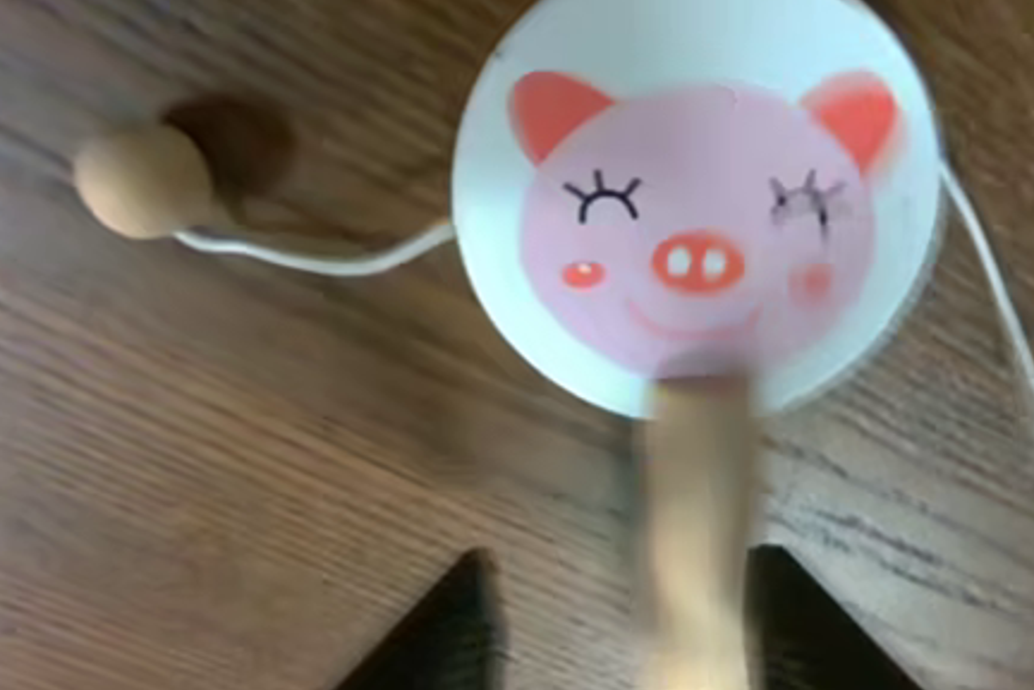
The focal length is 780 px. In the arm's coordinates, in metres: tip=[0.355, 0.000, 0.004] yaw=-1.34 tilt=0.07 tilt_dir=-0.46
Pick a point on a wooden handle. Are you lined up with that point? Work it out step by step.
Wooden handle: pixel (702, 432)
Where the gripper would land: (622, 518)
Gap right in the image: about 0.008 m
Gap up in the image: about 0.022 m
Image right, in the arm's axes = (cos(yaw), sin(yaw)) = (cos(-1.34), sin(-1.34)) = (0.229, -0.973)
Image up, in the arm's axes = (-sin(yaw), cos(yaw)) = (0.973, 0.229)
Move = gap right * image right + gap up * image up = 0.008 * (0.229, -0.973) + 0.022 * (0.973, 0.229) = (0.023, -0.003) m
New position = tip + move = (0.355, 0.000) + (0.023, -0.003) = (0.378, -0.003) m
Length of the move = sqrt(0.023^2 + (-0.003)^2) = 0.023 m
Lined up (within 0.02 m)? 0.023 >= 0.02, so no
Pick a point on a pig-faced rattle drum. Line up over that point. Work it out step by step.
Pig-faced rattle drum: pixel (702, 171)
Where the gripper would land: (622, 518)
Gap right in the image: about 0.007 m
Gap up in the image: about 0.052 m
Image right, in the arm's axes = (cos(yaw), sin(yaw)) = (cos(-1.34), sin(-1.34)) = (0.229, -0.973)
Image up, in the arm's axes = (-sin(yaw), cos(yaw)) = (0.973, 0.229)
Move = gap right * image right + gap up * image up = 0.007 * (0.229, -0.973) + 0.052 * (0.973, 0.229) = (0.052, 0.005) m
New position = tip + move = (0.355, 0.000) + (0.052, 0.005) = (0.407, 0.005) m
Length of the move = sqrt(0.052^2 + 0.005^2) = 0.052 m
Lined up already (within 0.02 m)? 0.052 >= 0.02, so no
